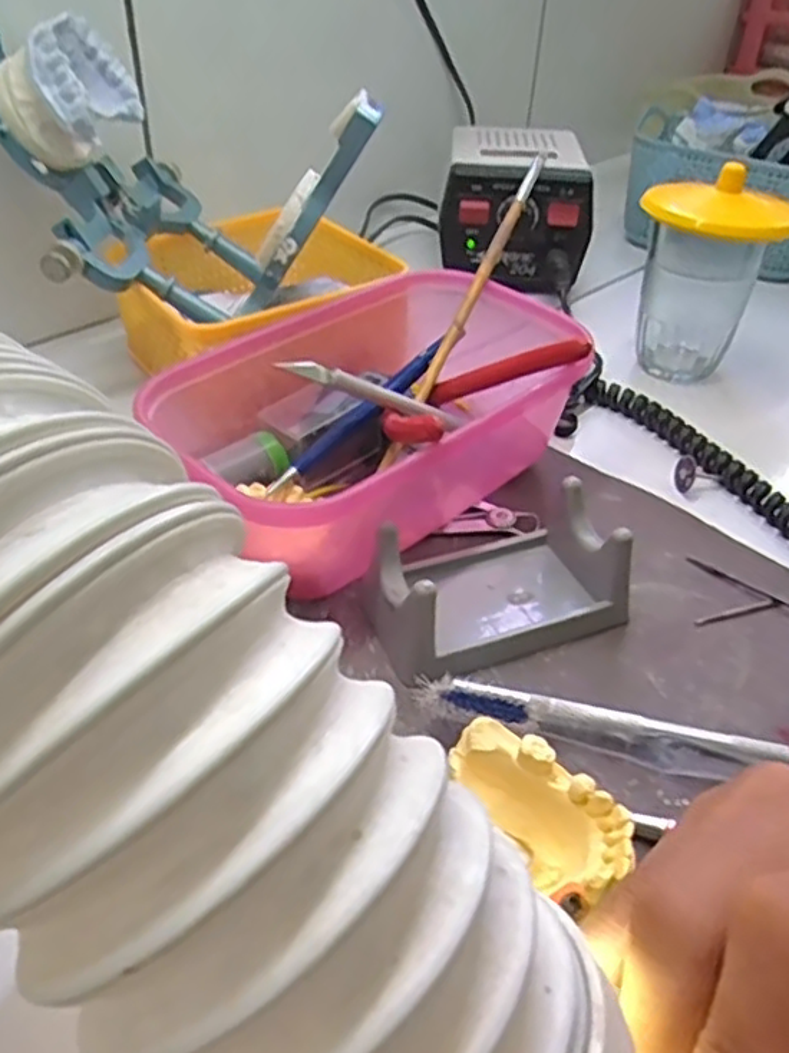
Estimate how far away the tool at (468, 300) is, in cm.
39.8
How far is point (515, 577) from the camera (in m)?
0.30
